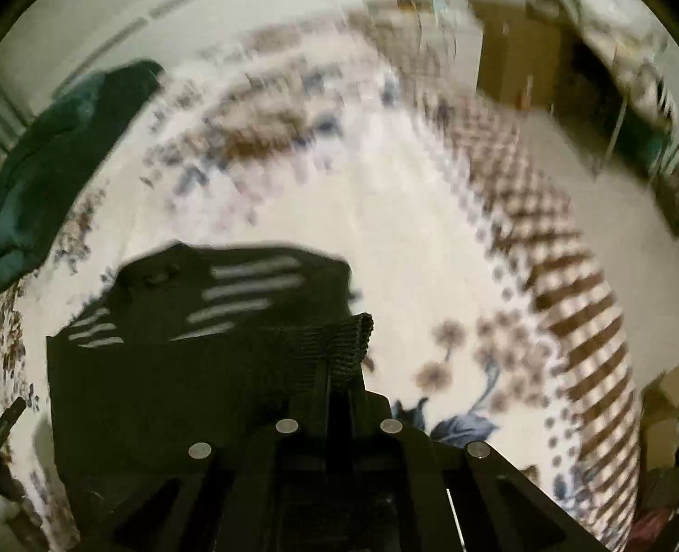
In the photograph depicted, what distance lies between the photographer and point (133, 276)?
8.71 inches

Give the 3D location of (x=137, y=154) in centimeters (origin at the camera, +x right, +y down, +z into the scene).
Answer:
(-33.6, -21.2, 35.4)

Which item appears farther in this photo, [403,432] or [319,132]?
[319,132]

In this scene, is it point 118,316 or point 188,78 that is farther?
point 188,78

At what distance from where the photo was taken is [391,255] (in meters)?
0.195

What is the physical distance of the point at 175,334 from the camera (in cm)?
18.6

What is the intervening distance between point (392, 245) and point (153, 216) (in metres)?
0.263

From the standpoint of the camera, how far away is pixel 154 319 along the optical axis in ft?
0.646

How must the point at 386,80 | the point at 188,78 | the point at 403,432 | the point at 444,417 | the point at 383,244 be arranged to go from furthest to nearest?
the point at 188,78
the point at 386,80
the point at 383,244
the point at 444,417
the point at 403,432

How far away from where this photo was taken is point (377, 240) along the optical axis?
0.201 metres

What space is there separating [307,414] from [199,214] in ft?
0.769

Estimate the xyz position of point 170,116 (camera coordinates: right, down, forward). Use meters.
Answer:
(-0.308, -0.303, 0.392)

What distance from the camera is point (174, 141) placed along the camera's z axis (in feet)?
1.100

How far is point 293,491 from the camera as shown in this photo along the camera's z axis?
5.5 cm

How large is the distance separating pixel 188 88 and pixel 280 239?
530mm

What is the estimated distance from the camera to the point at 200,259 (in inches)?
8.65

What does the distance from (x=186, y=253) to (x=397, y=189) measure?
7.40 inches

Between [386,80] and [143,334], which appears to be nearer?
[143,334]

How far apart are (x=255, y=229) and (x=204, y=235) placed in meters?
0.054

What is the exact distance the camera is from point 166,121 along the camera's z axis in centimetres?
38.5

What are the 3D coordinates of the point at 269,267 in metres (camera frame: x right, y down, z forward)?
(-0.052, -0.007, 0.206)

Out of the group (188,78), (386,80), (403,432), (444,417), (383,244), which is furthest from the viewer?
(188,78)

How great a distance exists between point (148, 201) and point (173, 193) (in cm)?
4.6
